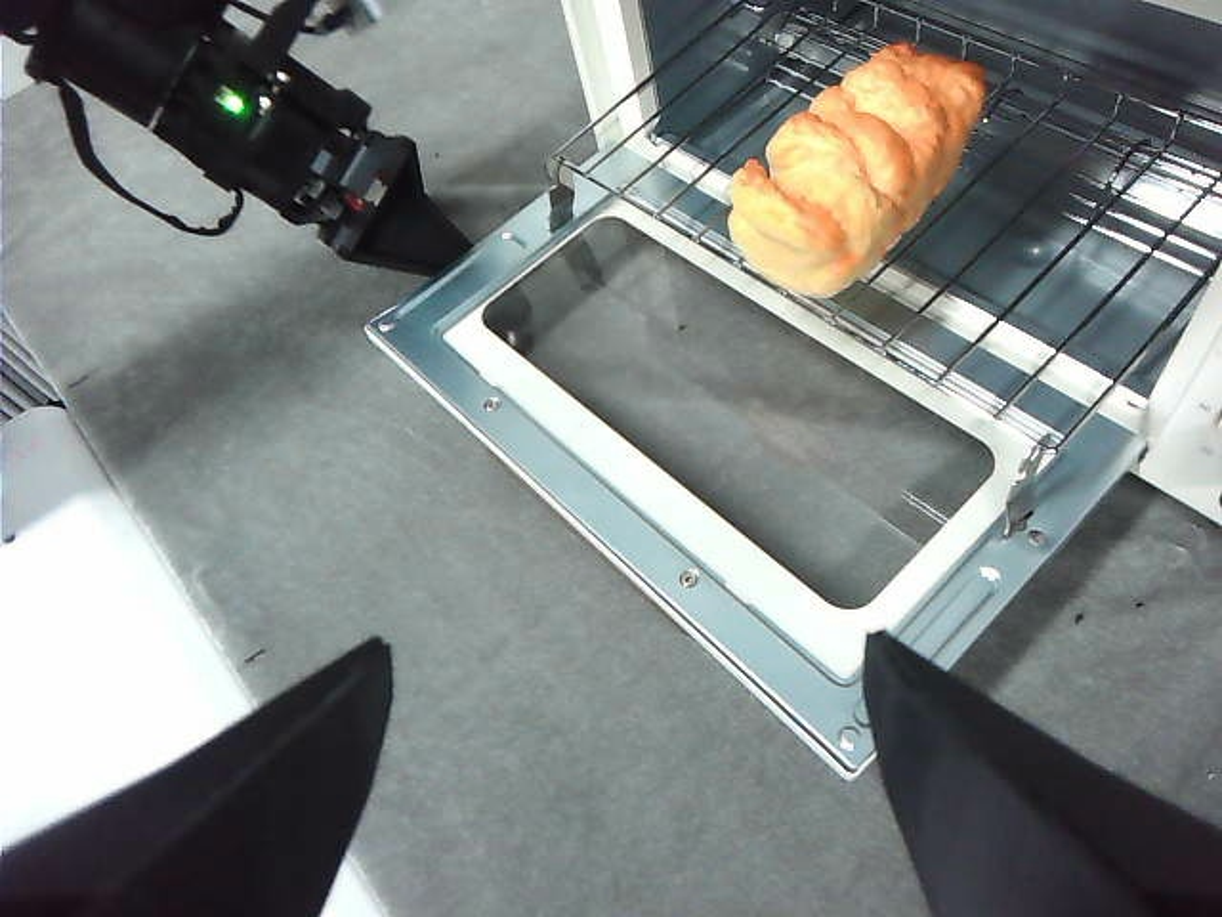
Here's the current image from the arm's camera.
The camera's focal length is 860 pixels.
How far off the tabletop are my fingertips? The tips are 0.215 meters up.
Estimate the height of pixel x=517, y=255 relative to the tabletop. Its height is 0.031 meters.
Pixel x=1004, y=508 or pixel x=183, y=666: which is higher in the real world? Pixel x=1004, y=508 is higher.
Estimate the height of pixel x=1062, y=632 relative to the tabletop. It's 0.000 meters up.
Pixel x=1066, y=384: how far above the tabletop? It's 0.051 meters up.
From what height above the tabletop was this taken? The camera is at 0.333 meters.
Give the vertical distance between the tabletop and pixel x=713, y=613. It's 0.033 meters up.
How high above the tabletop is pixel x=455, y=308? It's 0.036 meters up.
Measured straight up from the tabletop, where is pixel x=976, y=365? It's 0.036 meters up.
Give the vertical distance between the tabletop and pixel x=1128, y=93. It's 0.080 meters up.
